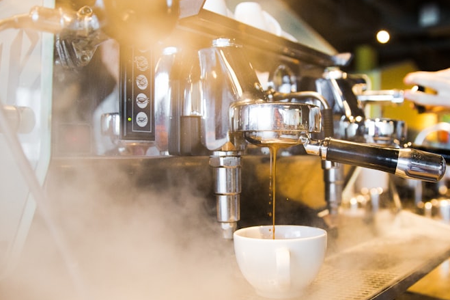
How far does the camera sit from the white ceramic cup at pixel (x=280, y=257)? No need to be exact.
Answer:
Estimated at 21 inches.
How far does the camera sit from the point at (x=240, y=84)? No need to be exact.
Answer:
Estimated at 25 inches.
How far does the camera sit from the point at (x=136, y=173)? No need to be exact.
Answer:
Estimated at 24 inches.
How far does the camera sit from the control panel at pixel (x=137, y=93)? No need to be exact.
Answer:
Estimated at 25 inches.
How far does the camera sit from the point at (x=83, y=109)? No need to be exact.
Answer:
Estimated at 24 inches.
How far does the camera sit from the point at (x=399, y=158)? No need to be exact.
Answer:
Estimated at 22 inches.
